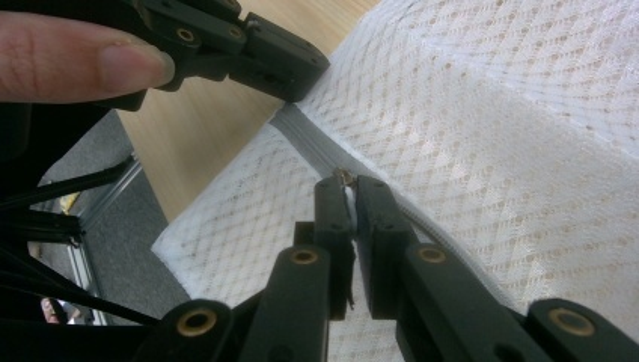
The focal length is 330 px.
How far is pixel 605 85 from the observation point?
0.11 meters

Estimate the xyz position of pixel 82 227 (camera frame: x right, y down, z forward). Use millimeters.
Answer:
(-782, 149, 1075)

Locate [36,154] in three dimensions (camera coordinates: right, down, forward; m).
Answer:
(-0.822, -0.080, 0.948)

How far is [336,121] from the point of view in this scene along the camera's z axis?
14.8 centimetres

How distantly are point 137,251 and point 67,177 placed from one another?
0.50 meters

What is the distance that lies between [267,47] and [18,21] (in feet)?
0.24

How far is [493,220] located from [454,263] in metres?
0.06

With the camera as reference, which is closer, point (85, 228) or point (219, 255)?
point (219, 255)

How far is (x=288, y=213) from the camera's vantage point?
14.3 centimetres

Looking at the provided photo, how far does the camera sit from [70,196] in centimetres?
112.6

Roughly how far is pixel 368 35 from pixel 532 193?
0.10 m

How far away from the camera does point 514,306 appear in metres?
0.11

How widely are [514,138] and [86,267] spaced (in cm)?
125.3

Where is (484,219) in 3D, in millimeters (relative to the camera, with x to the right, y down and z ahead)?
(59, 13, 115)

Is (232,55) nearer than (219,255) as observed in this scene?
Yes

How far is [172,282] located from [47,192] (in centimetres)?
46.0

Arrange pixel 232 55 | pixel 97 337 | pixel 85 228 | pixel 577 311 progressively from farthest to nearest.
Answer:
pixel 85 228, pixel 97 337, pixel 232 55, pixel 577 311

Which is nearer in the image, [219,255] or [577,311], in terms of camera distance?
[577,311]

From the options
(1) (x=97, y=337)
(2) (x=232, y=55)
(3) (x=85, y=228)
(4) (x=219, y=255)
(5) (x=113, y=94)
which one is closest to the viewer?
(5) (x=113, y=94)

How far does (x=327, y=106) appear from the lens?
152 millimetres

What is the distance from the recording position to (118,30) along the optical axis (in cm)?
9.3

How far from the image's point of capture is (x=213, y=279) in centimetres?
14.9

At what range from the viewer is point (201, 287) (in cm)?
15.0
